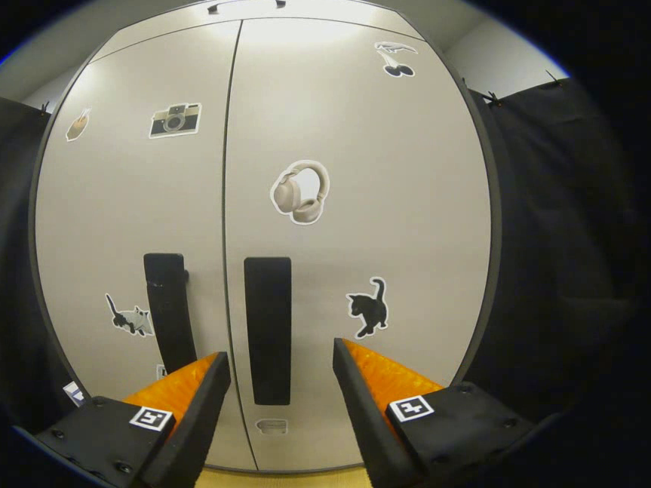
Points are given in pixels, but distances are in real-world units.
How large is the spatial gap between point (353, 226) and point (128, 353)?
12.10 inches

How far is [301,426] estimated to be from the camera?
22.9 cm

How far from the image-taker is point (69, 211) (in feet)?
0.52

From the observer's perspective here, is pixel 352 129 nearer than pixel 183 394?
No

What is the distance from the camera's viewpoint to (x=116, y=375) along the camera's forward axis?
0.18 m

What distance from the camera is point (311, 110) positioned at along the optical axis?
0.21 metres

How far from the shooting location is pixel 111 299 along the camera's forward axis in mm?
182

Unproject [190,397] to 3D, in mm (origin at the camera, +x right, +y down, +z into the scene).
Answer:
(-53, 75, 71)

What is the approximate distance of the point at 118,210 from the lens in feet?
0.60

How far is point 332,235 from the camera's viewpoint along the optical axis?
221mm

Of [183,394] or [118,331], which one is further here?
[118,331]

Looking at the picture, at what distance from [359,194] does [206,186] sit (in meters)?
0.15

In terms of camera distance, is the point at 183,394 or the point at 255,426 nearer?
the point at 183,394

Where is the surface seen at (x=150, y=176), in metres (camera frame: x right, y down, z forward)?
(-0.176, -0.082, 0.192)

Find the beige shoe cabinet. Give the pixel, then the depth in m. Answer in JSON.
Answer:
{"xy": [363, 158], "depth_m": 0.225}

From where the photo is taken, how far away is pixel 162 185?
196 mm

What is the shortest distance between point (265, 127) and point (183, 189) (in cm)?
10.8

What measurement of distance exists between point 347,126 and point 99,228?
29.6 centimetres
